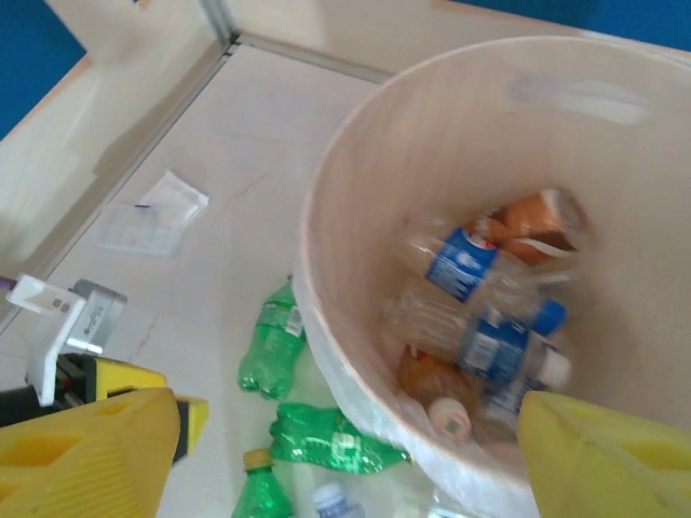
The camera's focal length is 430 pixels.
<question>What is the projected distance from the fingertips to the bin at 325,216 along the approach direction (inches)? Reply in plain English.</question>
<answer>Approximately 7 in.</answer>
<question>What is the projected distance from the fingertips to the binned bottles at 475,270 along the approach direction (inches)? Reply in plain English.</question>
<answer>Approximately 9 in.</answer>
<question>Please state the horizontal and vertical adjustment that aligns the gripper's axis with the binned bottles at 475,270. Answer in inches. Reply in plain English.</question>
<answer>It's 4 in to the right and 4 in down.</answer>
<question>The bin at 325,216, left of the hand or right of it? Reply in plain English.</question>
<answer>Left, judging by the image.</answer>
